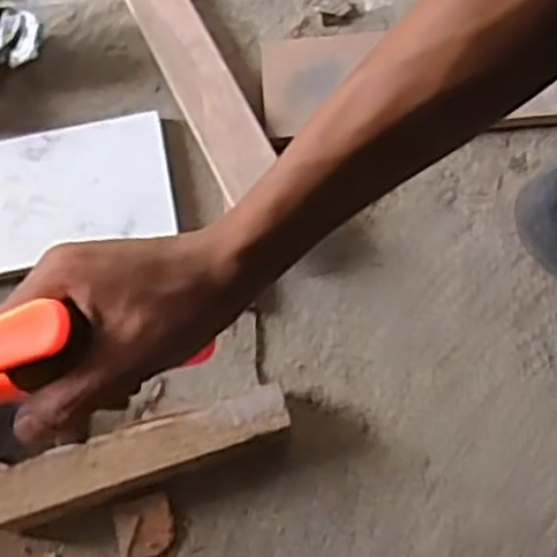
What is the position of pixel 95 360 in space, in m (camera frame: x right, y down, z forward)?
(-0.076, 0.033, 0.364)

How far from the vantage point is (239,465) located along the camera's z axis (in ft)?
2.33

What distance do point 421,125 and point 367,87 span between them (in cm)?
3.0

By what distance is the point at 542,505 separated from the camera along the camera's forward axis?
684mm

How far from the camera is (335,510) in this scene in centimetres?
69.1

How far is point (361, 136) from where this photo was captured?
37.4 centimetres

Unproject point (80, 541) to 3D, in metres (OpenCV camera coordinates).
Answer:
(-0.154, 0.204, 0.696)

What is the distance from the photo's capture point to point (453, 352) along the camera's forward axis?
28.83 inches

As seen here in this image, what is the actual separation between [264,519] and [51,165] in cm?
37.4

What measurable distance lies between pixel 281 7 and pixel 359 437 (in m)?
0.45

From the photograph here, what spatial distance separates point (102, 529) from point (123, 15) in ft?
1.66

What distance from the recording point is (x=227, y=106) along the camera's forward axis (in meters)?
0.79

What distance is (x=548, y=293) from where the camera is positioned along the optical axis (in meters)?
0.75

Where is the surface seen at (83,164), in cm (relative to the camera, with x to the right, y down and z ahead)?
(-18.1, -10.9, 79.6)

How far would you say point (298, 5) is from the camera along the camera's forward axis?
86.8cm

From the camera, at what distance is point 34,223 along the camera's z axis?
77.9 cm
